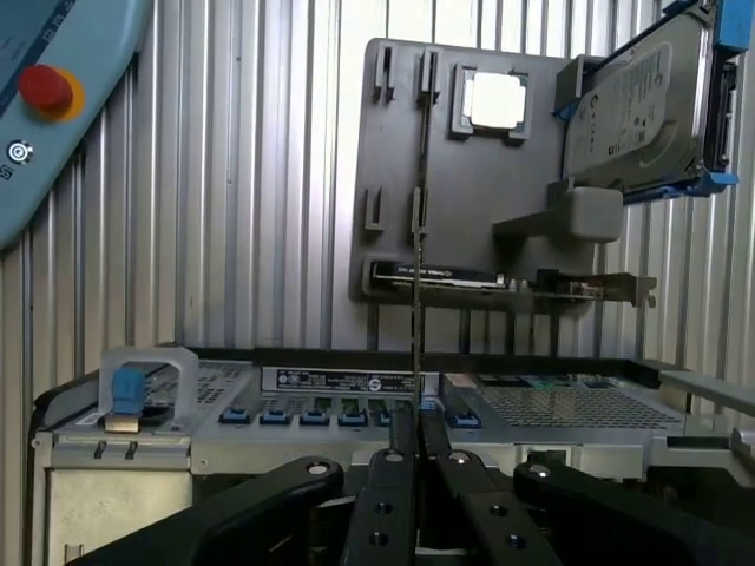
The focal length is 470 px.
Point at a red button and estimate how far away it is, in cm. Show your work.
Pixel: (45, 91)
Endpoints: (46, 65), (46, 111)
Apparent size = 111 - 65 = 46 px
Real size: about 3.0 cm
Distance from the camera = focal length * real size / apparent size = 470 * 3.0 / 46 = 30.7 cm
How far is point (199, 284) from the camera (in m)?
0.379
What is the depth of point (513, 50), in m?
0.393
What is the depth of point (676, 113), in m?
0.261
